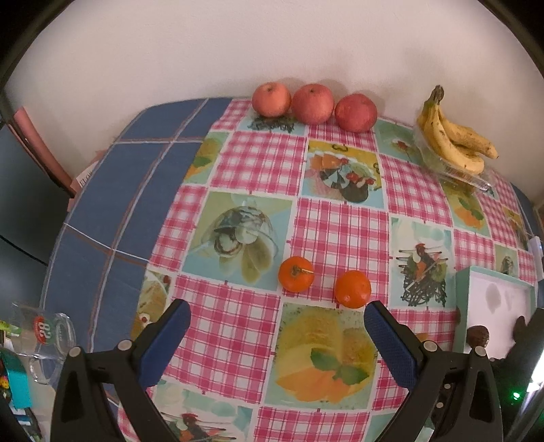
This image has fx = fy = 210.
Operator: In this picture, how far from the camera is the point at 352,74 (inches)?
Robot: 11.4 inches
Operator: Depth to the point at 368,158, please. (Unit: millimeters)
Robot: 289 millimeters
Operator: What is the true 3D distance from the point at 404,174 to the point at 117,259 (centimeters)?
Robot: 45.2 centimeters
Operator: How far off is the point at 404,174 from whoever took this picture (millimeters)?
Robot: 276 millimeters
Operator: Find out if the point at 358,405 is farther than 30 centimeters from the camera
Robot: no
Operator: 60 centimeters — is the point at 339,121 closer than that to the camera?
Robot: yes
